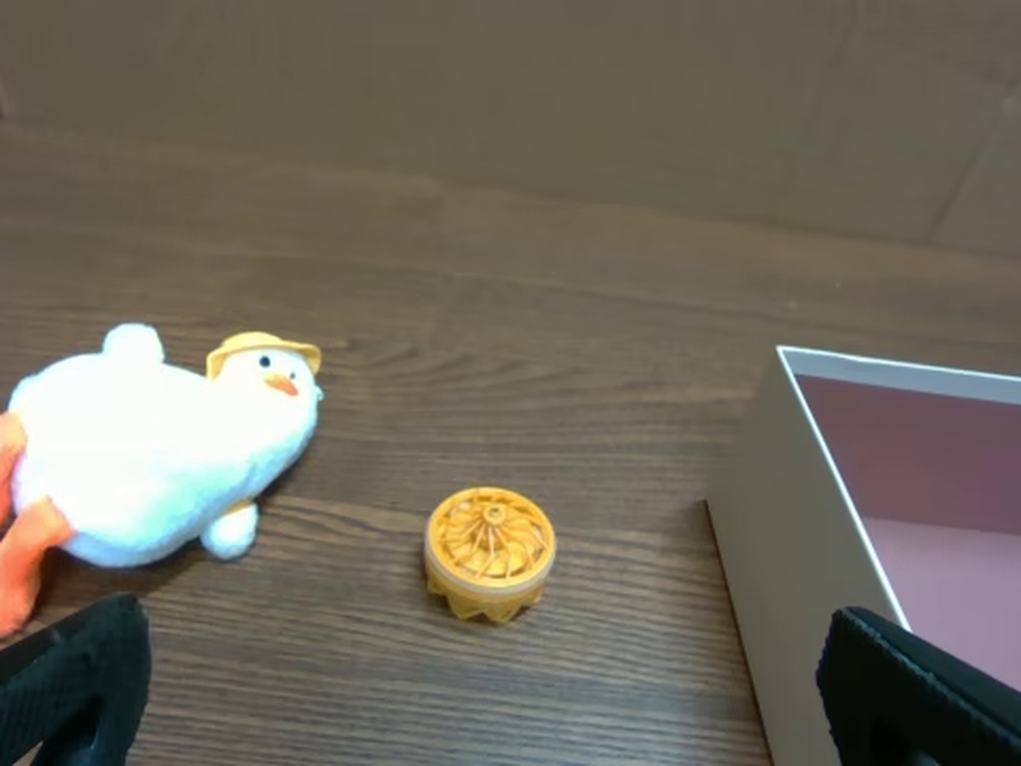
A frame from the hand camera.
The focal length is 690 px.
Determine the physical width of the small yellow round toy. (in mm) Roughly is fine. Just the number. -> 50
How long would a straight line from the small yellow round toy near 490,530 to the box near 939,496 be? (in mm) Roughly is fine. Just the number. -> 216
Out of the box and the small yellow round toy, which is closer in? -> small yellow round toy
